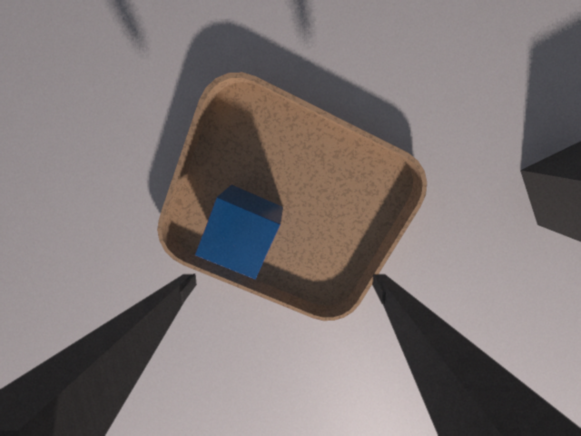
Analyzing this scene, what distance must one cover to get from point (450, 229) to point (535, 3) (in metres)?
0.150

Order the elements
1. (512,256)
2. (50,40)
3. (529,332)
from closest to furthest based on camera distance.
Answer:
(50,40)
(512,256)
(529,332)

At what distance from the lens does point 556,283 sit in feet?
0.753

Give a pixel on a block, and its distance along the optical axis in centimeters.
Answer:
(240,231), 17.3 centimeters

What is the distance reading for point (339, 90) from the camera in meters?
0.190

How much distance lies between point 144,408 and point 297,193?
261mm

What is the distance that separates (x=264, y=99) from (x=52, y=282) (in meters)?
0.230

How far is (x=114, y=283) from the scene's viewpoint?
0.774 ft

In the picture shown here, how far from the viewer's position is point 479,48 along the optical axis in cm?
18.1

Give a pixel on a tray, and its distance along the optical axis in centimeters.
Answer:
(302, 174), 20.4 centimeters

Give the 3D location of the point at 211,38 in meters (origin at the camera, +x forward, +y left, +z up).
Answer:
(0.182, 0.051, 0.115)

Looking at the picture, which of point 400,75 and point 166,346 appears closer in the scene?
point 400,75

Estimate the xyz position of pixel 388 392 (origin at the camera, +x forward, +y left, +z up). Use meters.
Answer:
(0.266, -0.093, -0.164)

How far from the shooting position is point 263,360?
0.257 metres

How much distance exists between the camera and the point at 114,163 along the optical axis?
20.6 centimetres

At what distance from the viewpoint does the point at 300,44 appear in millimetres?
182

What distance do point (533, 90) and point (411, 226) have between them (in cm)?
11.8

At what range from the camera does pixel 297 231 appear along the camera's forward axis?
0.710 ft
